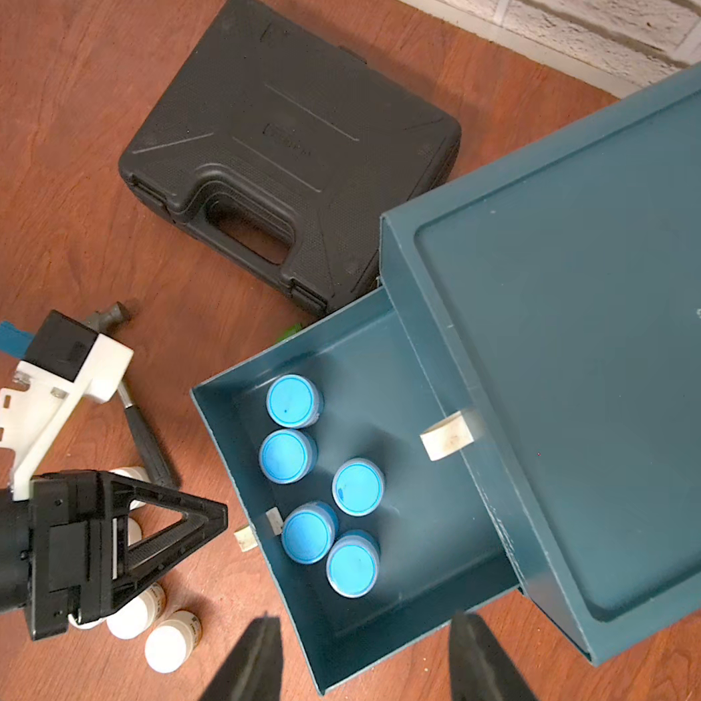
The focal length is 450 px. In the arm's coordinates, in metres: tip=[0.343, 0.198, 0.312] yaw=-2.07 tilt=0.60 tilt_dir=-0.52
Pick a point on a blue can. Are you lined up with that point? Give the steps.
Blue can: pixel (353, 555)
Spot straight below the gripper: (371, 512)
Gap right in the image: about -0.011 m
Gap up in the image: about -0.022 m
Image right, in the arm's axes = (cos(yaw), sin(yaw)) = (cos(-2.07), sin(-2.07)) = (-0.479, -0.878)
Image up, in the arm's axes = (-sin(yaw), cos(yaw)) = (0.878, -0.479)
Move = gap right * image right + gap up * image up = -0.011 * (-0.479, -0.878) + (-0.022) * (0.878, -0.479) = (-0.014, 0.020) m
Goal = tip + move = (0.343, 0.198) + (-0.014, 0.020) = (0.329, 0.218) m
Length of the move = sqrt((-0.014)^2 + 0.020^2) = 0.024 m
Lined up (within 0.02 m)? 0.024 >= 0.02, so no
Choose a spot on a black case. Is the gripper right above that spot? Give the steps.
Black case: pixel (281, 135)
Spot straight below the gripper: (371, 512)
Gap right in the image: about -0.074 m
Gap up in the image: about 0.274 m
Image right, in the arm's axes = (cos(yaw), sin(yaw)) = (cos(-2.07), sin(-2.07)) = (-0.479, -0.878)
Image up, in the arm's axes = (-sin(yaw), cos(yaw)) = (0.878, -0.479)
Move = gap right * image right + gap up * image up = -0.074 * (-0.479, -0.878) + 0.274 * (0.878, -0.479) = (0.276, -0.066) m
Goal = tip + move = (0.343, 0.198) + (0.276, -0.066) = (0.619, 0.132) m
Length of the move = sqrt(0.276^2 + (-0.066)^2) = 0.284 m
Lined up (within 0.02 m)? 0.284 >= 0.02, so no
